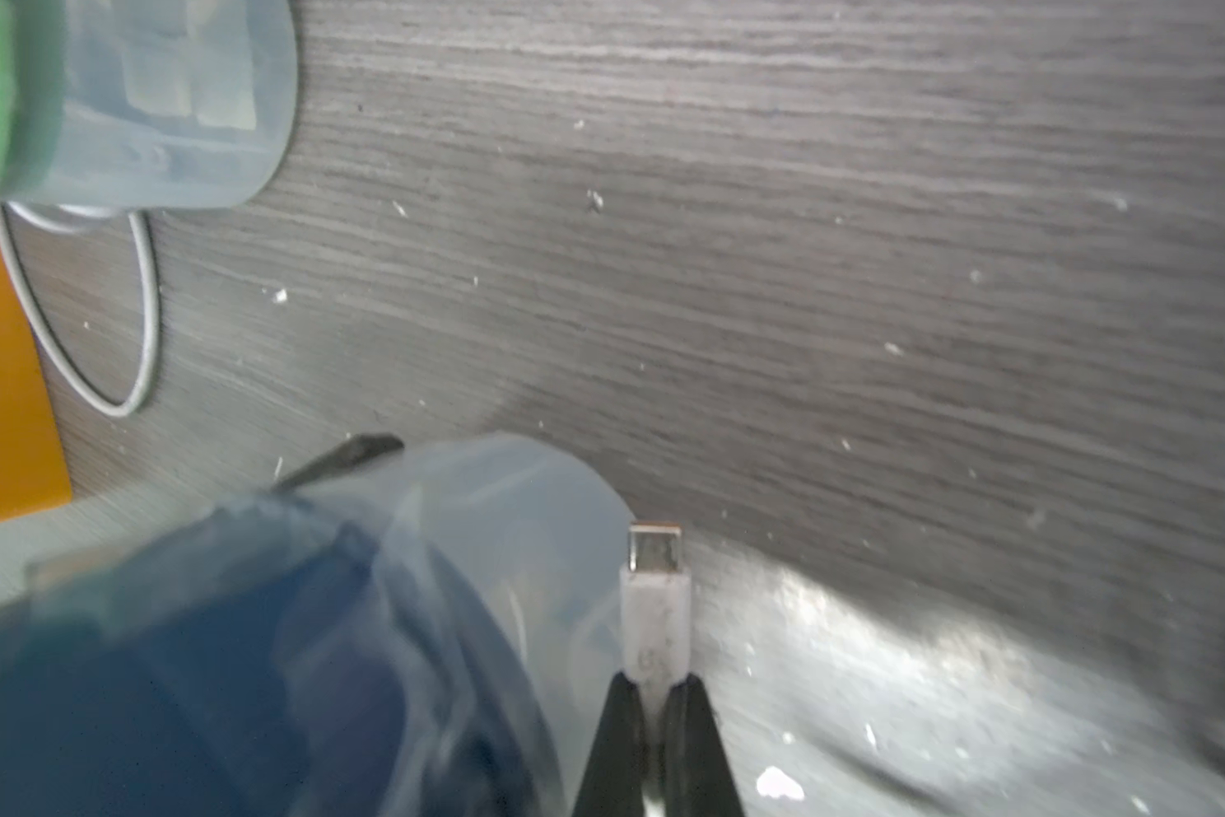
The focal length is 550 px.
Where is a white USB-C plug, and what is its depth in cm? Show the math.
Position in the image: (656, 598)
Edges: (620, 623), (692, 621)
Apparent span = sqrt((692 - 620)**2 + (623 - 621)**2) = 72 px
Physical span ~ 1.0 cm
Distance from the camera = focal length * physical span / apparent span = 550 * 1.0 / 72 = 7.6 cm
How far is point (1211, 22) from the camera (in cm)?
7.5
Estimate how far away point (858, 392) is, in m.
0.104
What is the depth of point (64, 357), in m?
0.251
